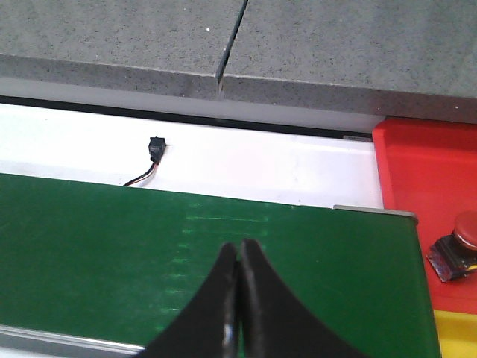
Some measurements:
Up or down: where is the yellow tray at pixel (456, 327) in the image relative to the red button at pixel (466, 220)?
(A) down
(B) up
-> A
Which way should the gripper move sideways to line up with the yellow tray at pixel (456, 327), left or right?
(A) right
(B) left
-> A
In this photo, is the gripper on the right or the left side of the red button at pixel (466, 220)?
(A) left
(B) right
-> A
